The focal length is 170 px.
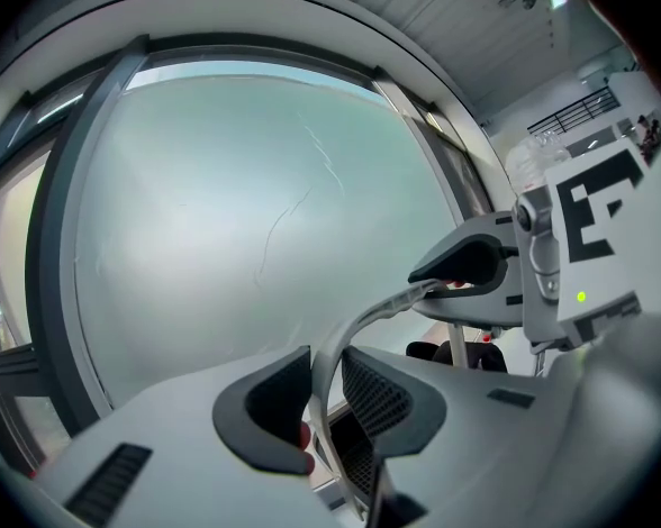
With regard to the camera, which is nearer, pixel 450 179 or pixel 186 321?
pixel 186 321

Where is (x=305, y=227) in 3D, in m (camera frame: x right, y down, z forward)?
(-0.066, -0.096, 0.437)

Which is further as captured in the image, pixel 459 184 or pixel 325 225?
pixel 459 184

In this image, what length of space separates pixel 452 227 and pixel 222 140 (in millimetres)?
1149

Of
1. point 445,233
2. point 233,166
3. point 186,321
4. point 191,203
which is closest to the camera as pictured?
point 186,321

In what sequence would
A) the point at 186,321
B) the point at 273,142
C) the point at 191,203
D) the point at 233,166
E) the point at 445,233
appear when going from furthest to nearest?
the point at 445,233, the point at 273,142, the point at 233,166, the point at 191,203, the point at 186,321

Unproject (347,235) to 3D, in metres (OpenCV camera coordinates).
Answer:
(0.052, -0.085, 0.496)

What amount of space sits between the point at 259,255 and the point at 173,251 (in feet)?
0.635

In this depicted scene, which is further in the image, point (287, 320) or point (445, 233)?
point (445, 233)

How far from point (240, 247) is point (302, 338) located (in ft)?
0.843

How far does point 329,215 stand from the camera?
48.0 centimetres

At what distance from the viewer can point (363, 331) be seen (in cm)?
46.1

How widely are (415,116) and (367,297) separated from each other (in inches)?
50.34

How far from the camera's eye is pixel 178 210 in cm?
29.9

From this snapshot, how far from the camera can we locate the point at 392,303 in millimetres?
124

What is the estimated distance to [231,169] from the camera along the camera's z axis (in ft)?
1.219

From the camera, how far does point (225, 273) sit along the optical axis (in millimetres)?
330

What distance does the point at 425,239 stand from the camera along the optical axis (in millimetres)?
694

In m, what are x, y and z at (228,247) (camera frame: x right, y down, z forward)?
(-0.226, -0.037, 0.342)

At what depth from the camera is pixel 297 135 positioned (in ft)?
1.602

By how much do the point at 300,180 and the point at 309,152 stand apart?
5.12 inches

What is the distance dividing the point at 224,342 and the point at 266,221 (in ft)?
0.959

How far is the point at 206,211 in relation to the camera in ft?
1.082
